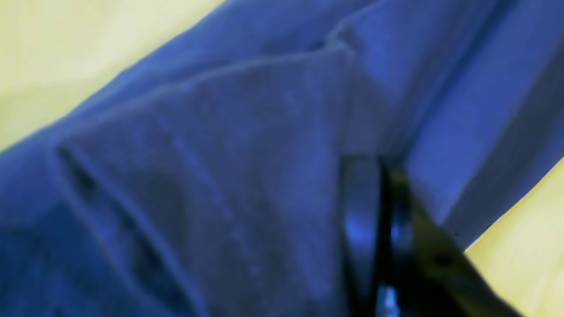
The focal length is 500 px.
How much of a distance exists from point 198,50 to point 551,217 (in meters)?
0.181

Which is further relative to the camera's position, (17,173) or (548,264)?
(548,264)

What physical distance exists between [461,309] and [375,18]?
12.2 centimetres

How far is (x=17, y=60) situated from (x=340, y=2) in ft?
0.325

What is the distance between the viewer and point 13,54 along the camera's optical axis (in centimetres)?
16.0

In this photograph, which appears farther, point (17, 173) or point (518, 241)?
point (518, 241)

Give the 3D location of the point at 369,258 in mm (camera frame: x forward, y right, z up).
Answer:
(96, 17, -20)

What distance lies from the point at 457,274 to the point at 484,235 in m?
0.136

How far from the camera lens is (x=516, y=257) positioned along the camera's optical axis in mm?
221

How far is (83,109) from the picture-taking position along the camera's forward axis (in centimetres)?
16.3

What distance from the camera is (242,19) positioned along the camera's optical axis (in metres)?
0.171

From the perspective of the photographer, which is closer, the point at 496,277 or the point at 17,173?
the point at 17,173

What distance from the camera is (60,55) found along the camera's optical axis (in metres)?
0.164

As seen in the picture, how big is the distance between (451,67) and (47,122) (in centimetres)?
13.9

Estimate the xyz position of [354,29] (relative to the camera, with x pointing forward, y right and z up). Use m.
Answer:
(0.169, 0.024, 0.042)

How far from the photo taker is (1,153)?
0.510 feet

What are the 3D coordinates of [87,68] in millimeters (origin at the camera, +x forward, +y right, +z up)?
(166, -58, 26)

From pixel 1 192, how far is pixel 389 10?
5.13 inches

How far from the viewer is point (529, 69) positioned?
202mm

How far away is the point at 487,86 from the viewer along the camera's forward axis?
0.194 metres

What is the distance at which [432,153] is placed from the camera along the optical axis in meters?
0.183
